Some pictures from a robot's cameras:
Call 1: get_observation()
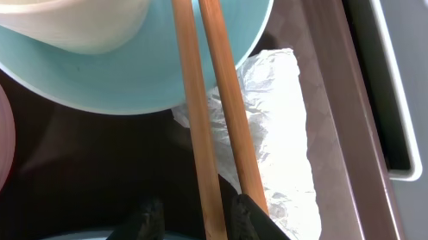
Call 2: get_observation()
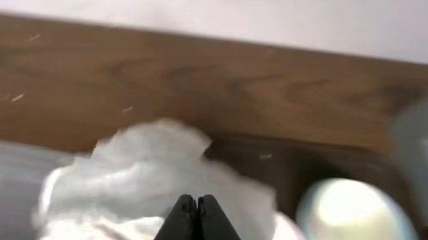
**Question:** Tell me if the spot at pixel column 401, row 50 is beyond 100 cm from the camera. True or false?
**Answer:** false

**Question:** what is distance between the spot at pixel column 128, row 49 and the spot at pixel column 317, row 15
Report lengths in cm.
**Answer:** 30.1

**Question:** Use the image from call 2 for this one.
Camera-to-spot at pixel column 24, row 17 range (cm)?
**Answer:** 44.7

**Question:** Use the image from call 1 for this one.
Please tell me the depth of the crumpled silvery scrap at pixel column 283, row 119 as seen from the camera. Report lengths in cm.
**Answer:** 12.4

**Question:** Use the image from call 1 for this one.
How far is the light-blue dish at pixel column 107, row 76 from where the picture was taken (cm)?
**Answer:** 13.3

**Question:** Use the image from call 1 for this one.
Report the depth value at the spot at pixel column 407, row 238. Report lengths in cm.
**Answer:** 16.5

